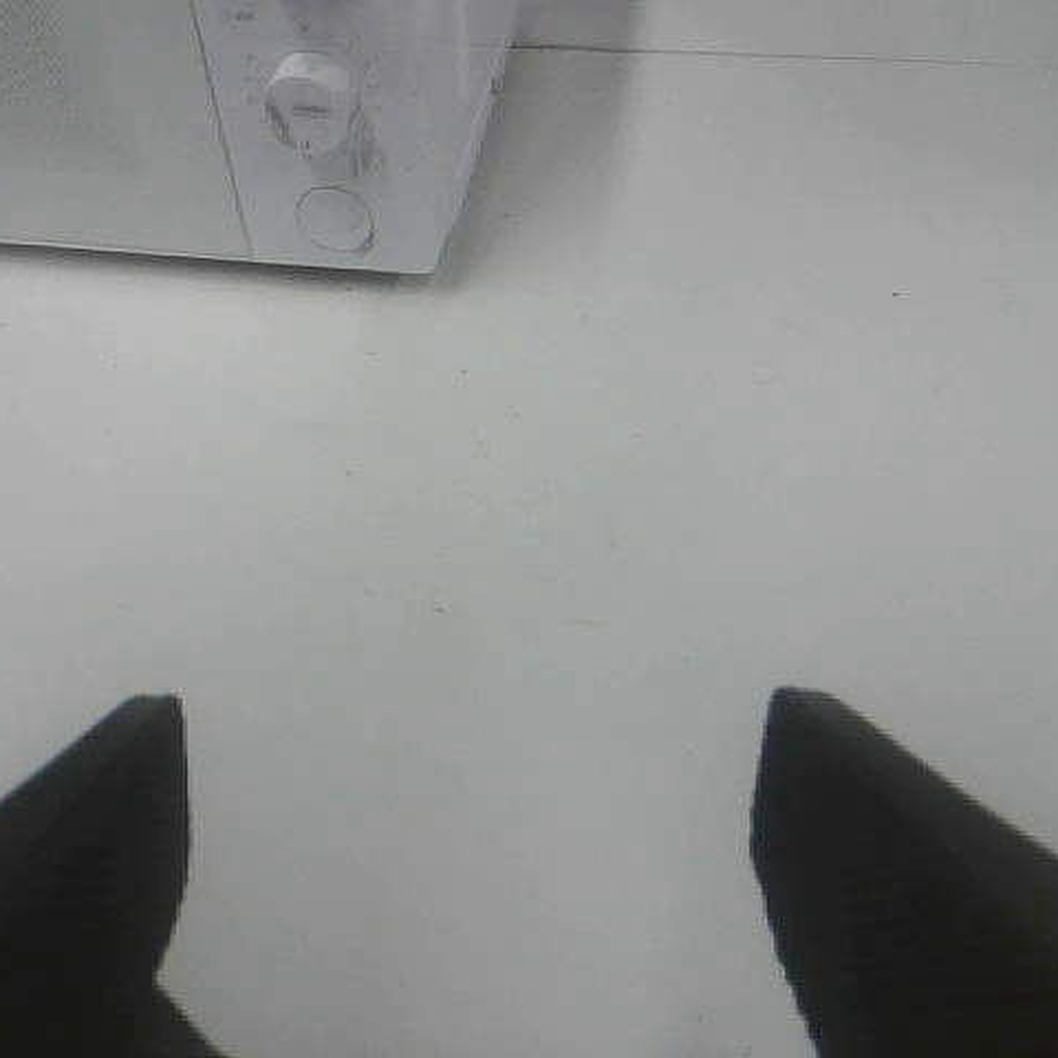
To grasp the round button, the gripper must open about 36 millimetres.
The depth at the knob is 451 millimetres.
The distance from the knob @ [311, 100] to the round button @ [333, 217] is 70 millimetres.
